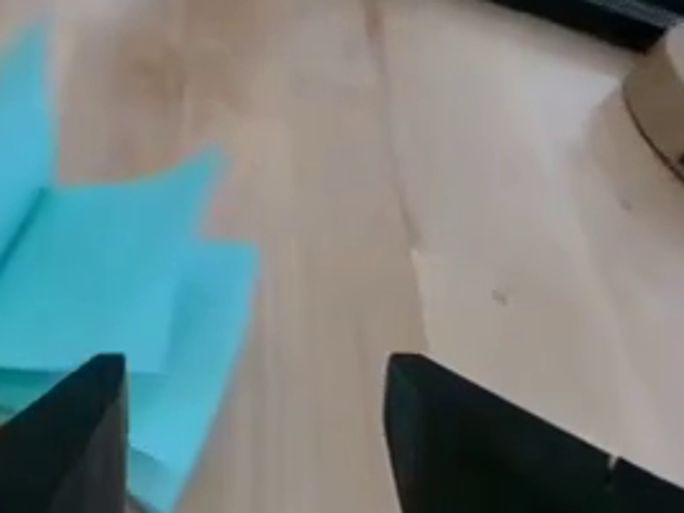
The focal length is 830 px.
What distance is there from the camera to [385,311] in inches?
11.97

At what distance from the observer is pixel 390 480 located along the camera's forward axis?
0.855 ft

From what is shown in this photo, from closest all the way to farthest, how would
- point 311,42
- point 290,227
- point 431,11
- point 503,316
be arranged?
point 290,227 < point 503,316 < point 311,42 < point 431,11

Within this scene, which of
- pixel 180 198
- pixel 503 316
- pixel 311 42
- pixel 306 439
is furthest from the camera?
pixel 311 42

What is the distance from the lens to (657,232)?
420 mm

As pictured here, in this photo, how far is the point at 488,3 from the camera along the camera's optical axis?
1.629ft

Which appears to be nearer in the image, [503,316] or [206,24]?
[503,316]

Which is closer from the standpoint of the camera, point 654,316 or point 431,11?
point 654,316

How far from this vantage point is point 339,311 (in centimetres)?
29.3

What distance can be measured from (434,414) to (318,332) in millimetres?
191

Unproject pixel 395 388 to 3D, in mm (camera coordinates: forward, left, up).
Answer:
(106, -6, -16)

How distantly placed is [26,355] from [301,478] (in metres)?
0.09

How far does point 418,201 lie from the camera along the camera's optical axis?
0.35m

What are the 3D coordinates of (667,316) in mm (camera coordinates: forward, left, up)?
(380, -133, -25)

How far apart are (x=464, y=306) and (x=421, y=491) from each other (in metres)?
0.23

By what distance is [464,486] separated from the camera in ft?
0.28

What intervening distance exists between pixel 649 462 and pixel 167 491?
184 millimetres

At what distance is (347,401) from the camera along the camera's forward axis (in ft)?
0.89

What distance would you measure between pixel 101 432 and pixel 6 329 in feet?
0.42

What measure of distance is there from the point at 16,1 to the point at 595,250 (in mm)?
268

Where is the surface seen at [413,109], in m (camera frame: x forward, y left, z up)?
(0.394, -0.031, 0.068)

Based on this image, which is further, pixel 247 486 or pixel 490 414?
pixel 247 486

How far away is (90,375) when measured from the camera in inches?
3.66
